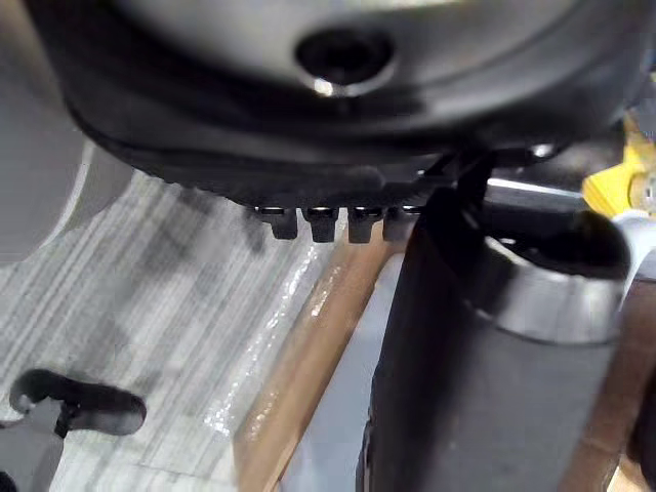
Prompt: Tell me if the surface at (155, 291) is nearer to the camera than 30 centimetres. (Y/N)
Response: N

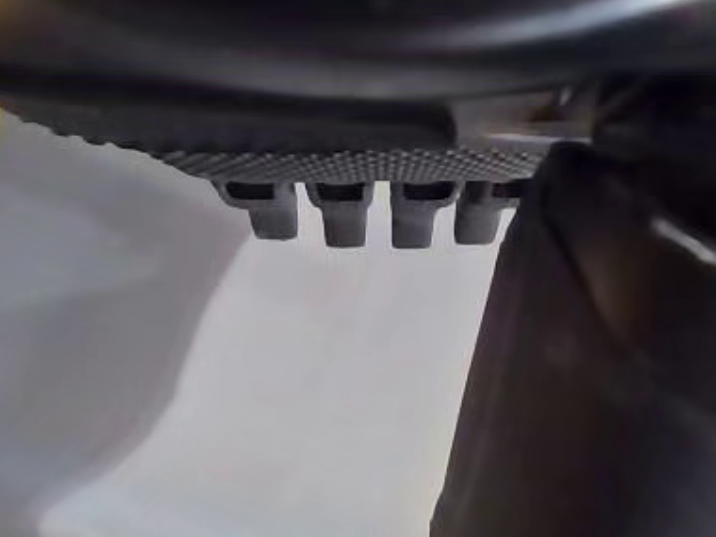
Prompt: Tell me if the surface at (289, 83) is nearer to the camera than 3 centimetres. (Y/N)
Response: N

